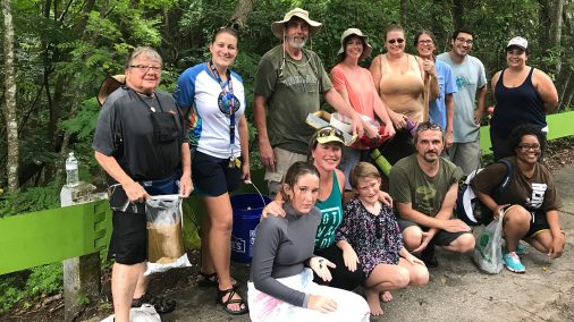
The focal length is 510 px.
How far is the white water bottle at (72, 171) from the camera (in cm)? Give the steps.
Edge pixels: (71, 151), (72, 186)
Physical span ≈ 23.1 cm
Span in pixels = √((72 - 71)² + (186 - 151)²) = 35 px
Depth = focal length · physical span / span in pixels = 510 · 23.1 / 35 = 336.6 cm
